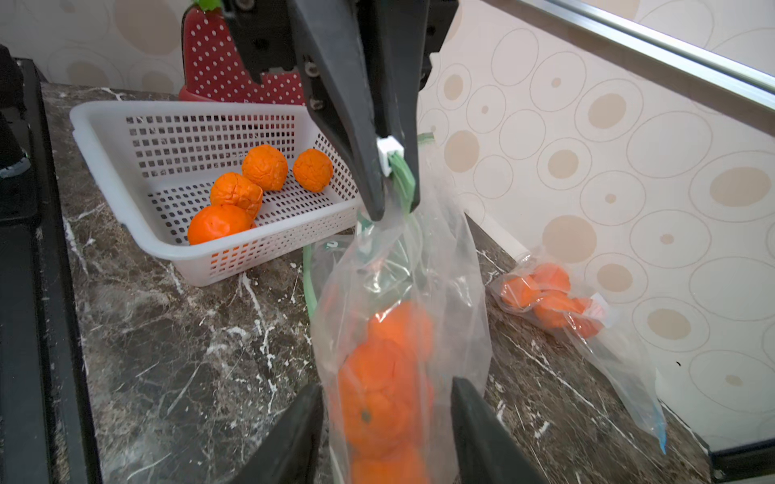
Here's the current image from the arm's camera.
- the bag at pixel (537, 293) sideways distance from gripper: Right: 25.4 cm.
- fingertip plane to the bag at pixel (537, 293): 31.6 cm.
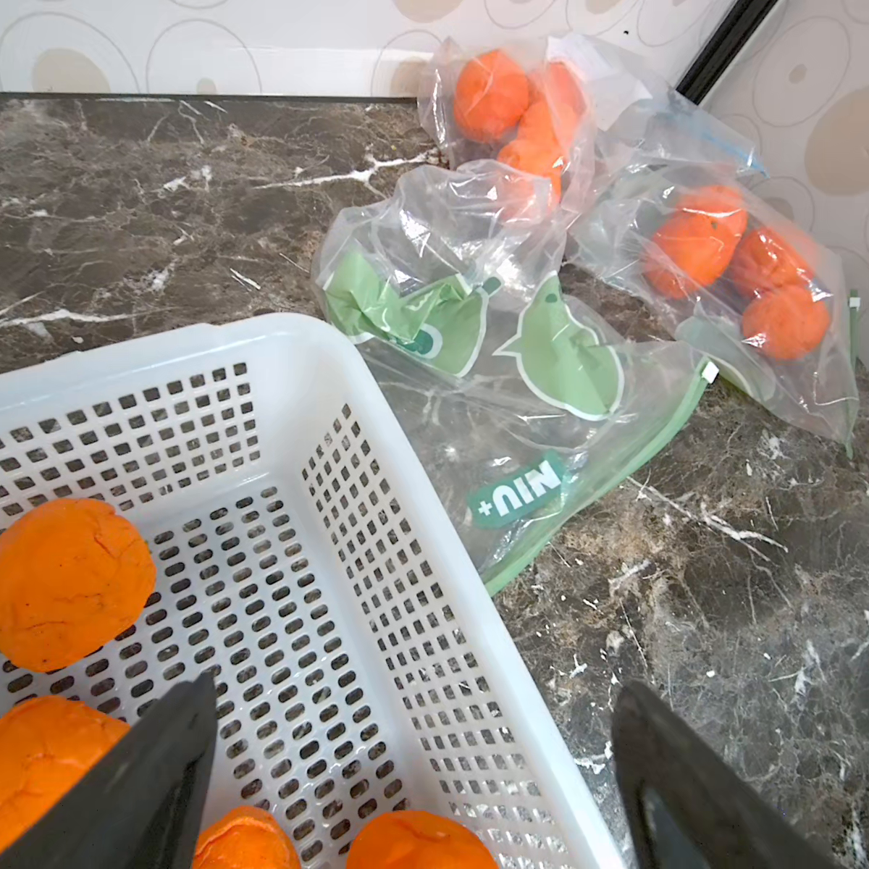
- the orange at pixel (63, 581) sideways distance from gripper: Left: 14.6 cm.
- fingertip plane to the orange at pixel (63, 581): 9.5 cm.
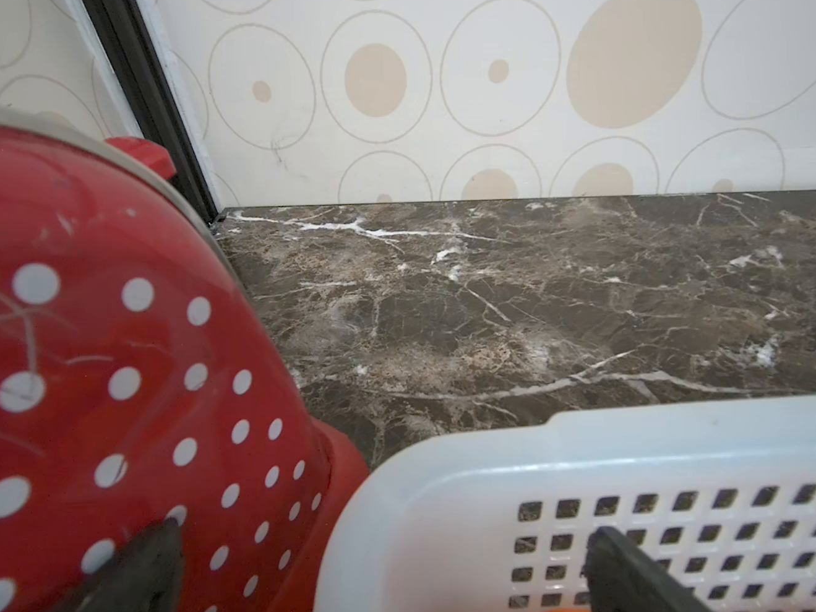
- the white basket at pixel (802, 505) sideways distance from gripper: Right: 11.8 cm.
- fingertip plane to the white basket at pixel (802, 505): 1.8 cm.
